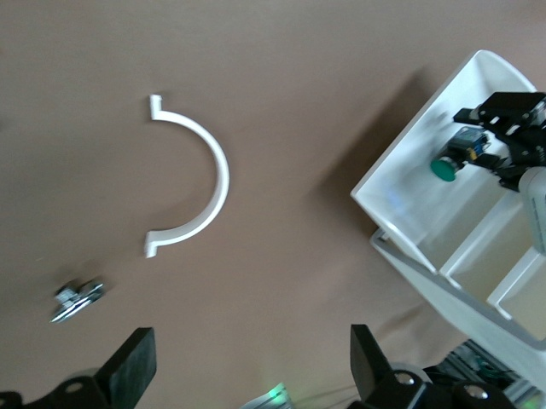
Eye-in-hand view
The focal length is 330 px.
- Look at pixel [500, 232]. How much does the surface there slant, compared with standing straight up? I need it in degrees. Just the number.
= 73
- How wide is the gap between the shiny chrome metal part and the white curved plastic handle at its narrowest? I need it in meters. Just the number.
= 0.064
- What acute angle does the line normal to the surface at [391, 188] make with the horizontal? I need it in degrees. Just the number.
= 89
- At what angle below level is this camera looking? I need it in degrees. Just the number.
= 59
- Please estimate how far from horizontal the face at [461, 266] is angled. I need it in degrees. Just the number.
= 18
